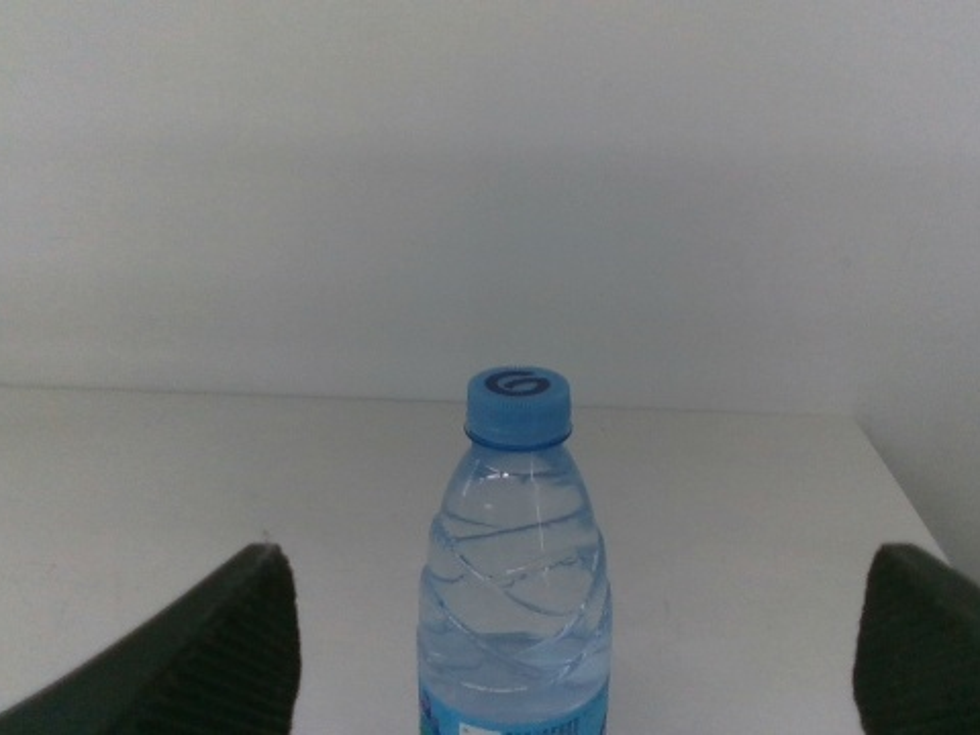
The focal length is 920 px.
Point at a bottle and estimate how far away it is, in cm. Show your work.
Pixel: (515, 609)
Edges: (429, 551), (603, 551)
Size in the image = 603 − 429 = 174 px
Real size ≈ 5.3 cm
Depth = focal length × real size / size in the image = 920 × 5.3 / 174 = 28.0 cm
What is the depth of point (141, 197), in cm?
61.8
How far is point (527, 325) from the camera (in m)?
0.64
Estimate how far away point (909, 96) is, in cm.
57.3
